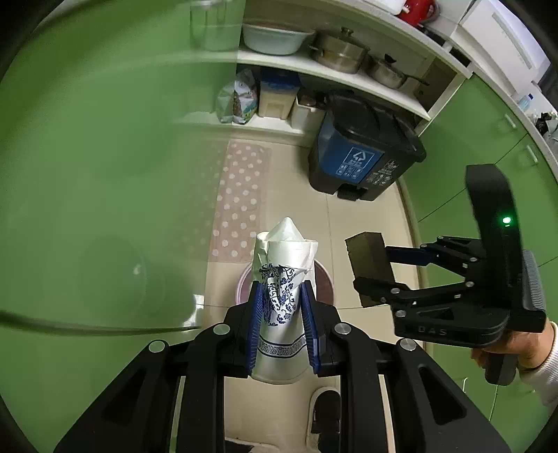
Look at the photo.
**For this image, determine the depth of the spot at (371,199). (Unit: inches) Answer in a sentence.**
I'd estimate 38.1in.

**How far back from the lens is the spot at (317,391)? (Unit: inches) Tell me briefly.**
Looks like 23.4in.

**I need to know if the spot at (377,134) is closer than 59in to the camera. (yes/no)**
yes

